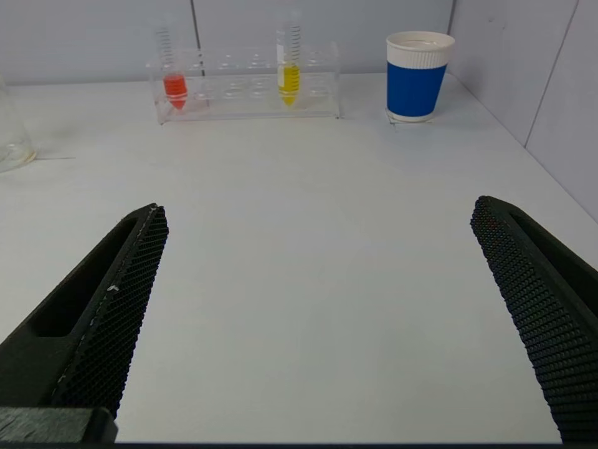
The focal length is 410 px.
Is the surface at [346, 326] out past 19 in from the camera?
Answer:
nope
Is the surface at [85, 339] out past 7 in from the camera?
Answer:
nope
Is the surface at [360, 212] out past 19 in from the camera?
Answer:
nope
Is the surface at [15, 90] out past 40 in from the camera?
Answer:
nope
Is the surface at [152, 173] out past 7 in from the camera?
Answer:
yep
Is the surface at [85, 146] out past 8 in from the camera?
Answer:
yep
